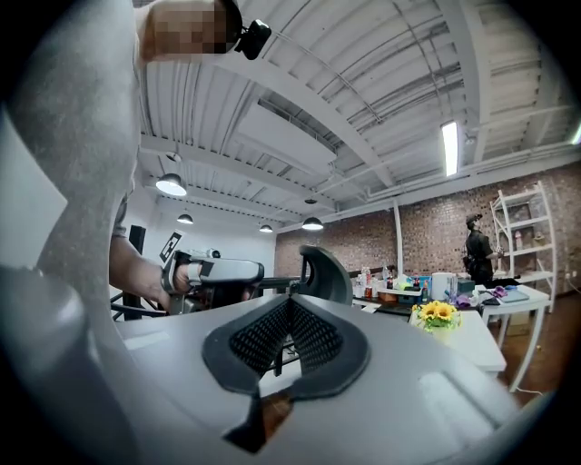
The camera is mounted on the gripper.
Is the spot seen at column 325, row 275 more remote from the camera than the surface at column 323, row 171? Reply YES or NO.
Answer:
NO
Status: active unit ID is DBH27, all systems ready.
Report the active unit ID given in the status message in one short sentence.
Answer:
The active unit ID is DBH27.
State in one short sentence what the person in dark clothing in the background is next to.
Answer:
The person in dark clothing is next to a white shelving unit.
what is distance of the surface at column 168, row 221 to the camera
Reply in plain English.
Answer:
4.22m or so.
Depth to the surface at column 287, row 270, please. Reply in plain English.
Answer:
About 6.06m.
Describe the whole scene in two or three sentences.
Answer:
A wide-angle view shows a large room with a white beamed ceiling, hanging lamps and brick walls. Someone close by on the left is holding a grey and black device, while a person in dark clothing stands further back on the right. White tables hold assorted items, and there are yellow flowers near them.
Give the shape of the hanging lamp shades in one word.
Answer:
Dome
